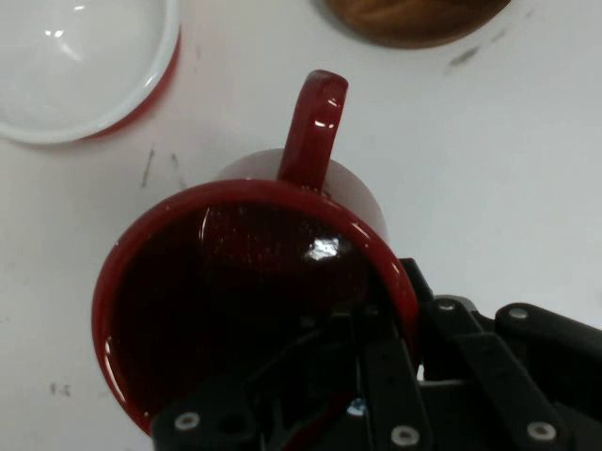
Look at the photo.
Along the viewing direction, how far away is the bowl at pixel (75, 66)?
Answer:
approx. 38.7 centimetres
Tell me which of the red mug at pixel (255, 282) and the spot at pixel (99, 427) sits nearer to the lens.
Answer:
the red mug at pixel (255, 282)
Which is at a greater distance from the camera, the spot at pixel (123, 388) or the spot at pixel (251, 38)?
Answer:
the spot at pixel (251, 38)
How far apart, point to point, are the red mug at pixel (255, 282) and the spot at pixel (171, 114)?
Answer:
approx. 19.3 centimetres
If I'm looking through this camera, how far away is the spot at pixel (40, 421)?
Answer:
approx. 36.1 centimetres
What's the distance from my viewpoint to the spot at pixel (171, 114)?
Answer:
approx. 37.8 centimetres
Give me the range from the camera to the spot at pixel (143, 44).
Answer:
approx. 38.0 centimetres
